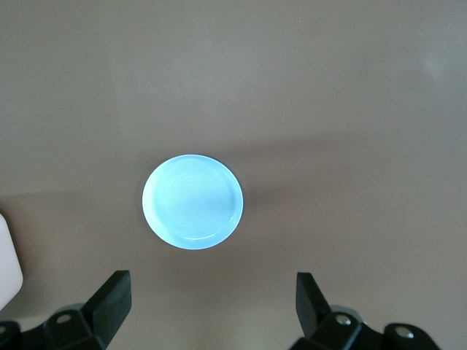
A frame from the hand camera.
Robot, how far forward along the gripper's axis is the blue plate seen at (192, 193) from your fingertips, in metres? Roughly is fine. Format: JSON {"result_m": 0.37}
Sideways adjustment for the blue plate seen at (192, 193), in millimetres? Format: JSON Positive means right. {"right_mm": -67}
